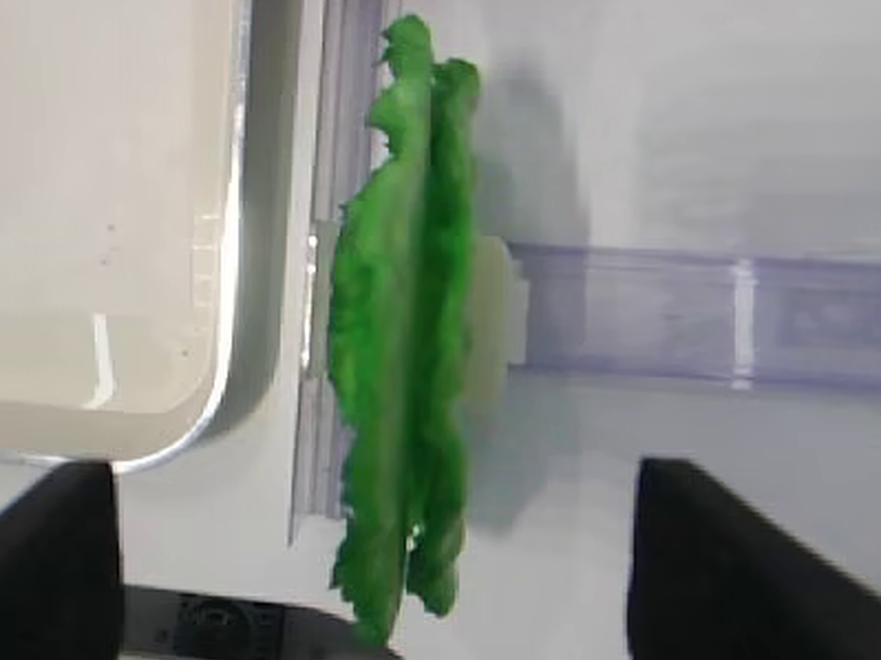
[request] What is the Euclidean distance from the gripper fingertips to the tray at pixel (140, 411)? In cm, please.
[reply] 18.9 centimeters.
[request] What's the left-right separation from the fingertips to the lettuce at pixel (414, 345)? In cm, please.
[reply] Right 0.7 centimeters.
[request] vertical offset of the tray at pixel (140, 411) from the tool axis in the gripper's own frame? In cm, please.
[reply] Down 6.9 centimeters.
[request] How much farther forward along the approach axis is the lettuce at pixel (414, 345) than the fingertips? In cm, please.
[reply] 6.1 centimeters.
